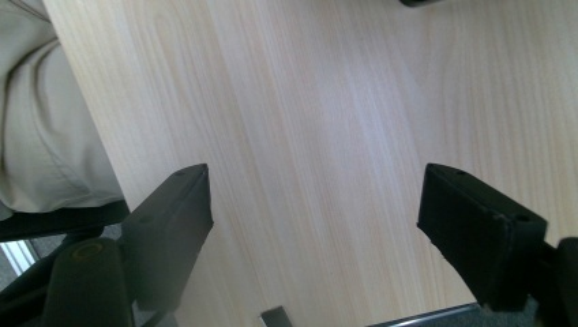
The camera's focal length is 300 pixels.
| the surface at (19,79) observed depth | 29 cm |
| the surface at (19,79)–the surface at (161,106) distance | 19 cm |
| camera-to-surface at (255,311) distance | 26 cm |
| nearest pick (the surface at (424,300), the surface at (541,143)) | the surface at (541,143) |
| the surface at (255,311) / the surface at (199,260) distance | 7 cm |
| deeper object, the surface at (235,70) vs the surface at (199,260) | the surface at (199,260) |
